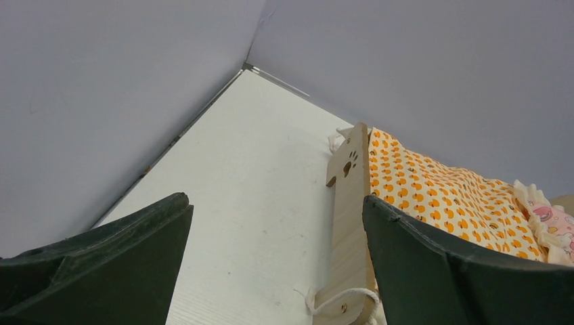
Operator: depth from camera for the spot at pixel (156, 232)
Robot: Approx. 10.9 cm.
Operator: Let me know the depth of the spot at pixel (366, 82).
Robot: Approx. 80.3 cm.
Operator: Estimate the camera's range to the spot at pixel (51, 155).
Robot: Approx. 29.8 cm.
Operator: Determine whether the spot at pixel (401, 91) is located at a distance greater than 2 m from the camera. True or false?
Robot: False.
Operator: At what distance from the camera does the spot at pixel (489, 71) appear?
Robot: Approx. 69.7 cm.
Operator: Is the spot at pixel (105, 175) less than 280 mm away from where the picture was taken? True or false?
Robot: False.
